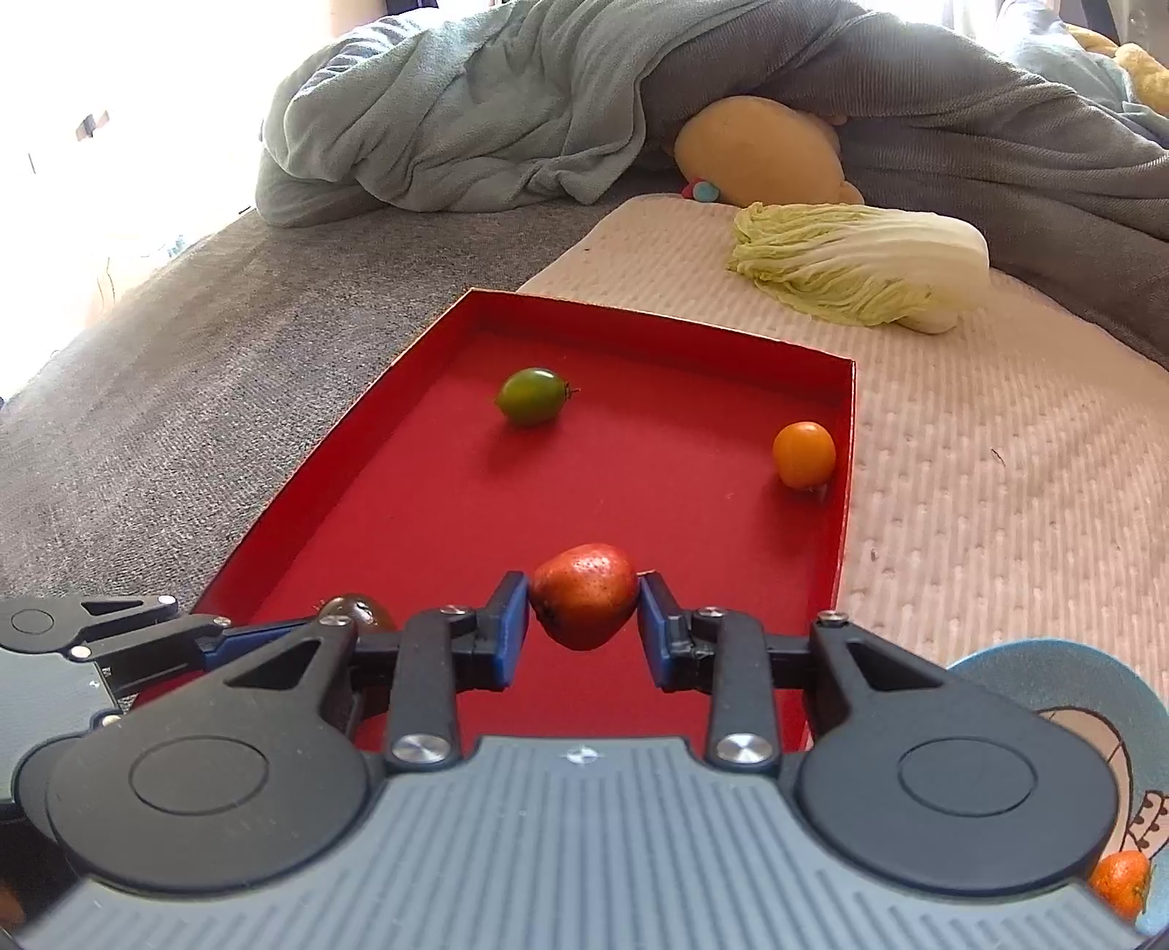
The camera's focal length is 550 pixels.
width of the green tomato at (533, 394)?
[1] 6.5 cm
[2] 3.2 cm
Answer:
2
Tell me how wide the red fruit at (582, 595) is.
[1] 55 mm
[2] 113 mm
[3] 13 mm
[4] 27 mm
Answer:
4
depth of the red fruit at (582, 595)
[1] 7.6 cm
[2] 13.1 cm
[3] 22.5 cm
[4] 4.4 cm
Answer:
2
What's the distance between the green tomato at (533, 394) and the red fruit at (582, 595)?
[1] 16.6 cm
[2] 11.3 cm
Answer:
1
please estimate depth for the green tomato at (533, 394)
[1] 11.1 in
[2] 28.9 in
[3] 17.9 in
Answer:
1
